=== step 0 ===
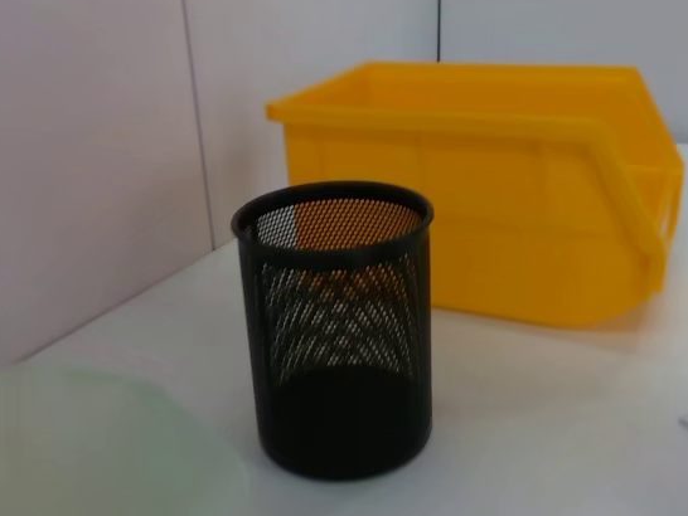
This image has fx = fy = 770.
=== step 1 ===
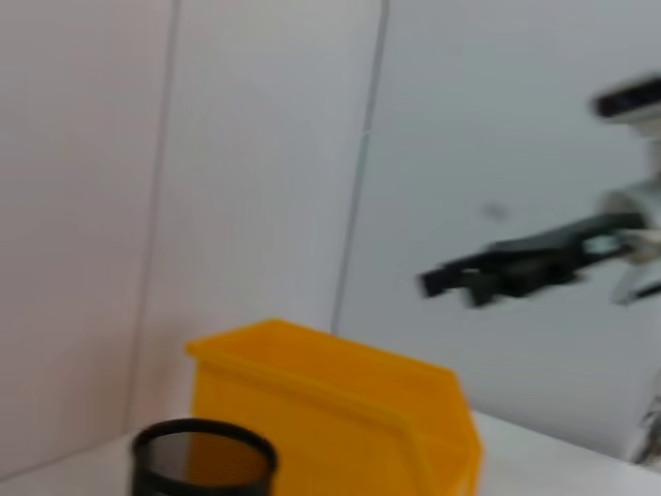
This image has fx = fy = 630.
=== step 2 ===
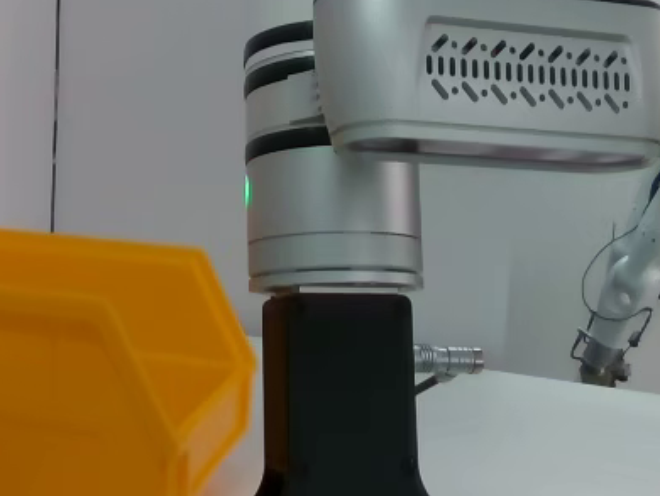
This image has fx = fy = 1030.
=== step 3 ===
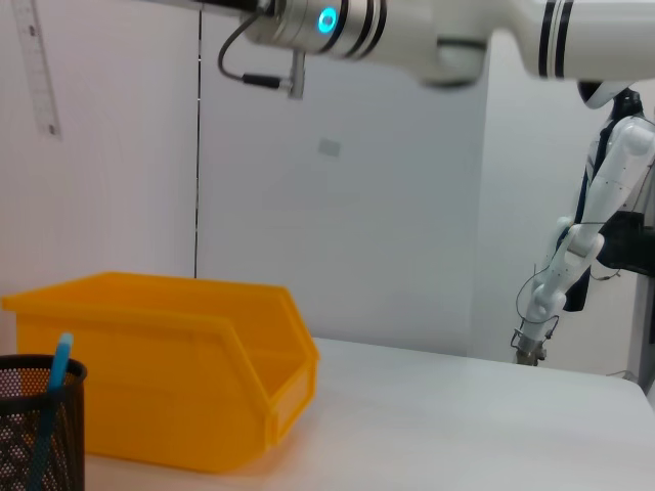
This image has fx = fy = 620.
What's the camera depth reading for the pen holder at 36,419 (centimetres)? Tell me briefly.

Its depth is about 32.2 centimetres.

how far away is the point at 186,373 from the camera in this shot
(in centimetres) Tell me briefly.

About 44.5 centimetres from the camera.

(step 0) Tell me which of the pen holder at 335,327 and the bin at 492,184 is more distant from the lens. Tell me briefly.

The more distant is the bin.

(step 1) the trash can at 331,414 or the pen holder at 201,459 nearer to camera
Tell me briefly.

I'd say the pen holder.

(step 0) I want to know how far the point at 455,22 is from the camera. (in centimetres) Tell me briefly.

The point at 455,22 sits about 81.8 centimetres away.

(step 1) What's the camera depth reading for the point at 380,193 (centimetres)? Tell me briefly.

About 88.9 centimetres from the camera.

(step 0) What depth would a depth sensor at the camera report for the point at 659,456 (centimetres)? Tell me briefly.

The depth is 32.4 centimetres.

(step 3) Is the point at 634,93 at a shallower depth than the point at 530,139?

yes

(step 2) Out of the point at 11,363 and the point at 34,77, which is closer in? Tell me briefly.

The nearer one is the point at 11,363.

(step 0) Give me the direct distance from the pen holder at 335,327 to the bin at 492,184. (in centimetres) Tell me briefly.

roughly 14.5 centimetres

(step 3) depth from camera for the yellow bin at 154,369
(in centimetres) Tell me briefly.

About 45.1 centimetres.

